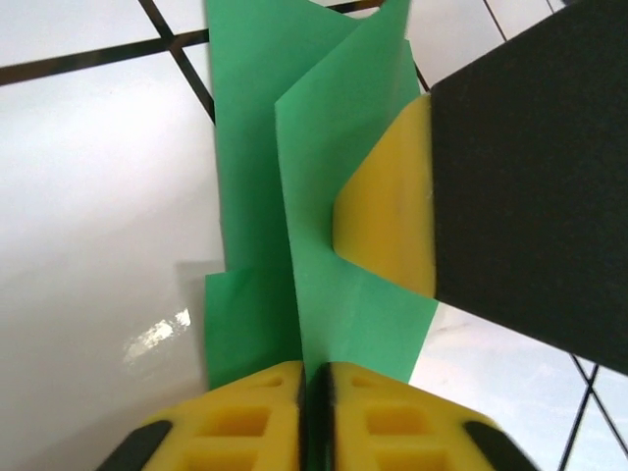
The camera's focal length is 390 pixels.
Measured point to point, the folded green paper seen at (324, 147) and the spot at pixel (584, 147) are 0.075 m apart.
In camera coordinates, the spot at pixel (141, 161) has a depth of 0.093 m.
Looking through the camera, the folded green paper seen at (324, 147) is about 0.114 m away.
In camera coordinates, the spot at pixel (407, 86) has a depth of 0.155 m.
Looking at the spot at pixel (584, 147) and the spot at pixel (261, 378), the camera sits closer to the spot at pixel (584, 147).
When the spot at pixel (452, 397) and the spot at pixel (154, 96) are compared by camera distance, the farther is the spot at pixel (452, 397).
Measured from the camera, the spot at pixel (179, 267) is 0.092 m away.
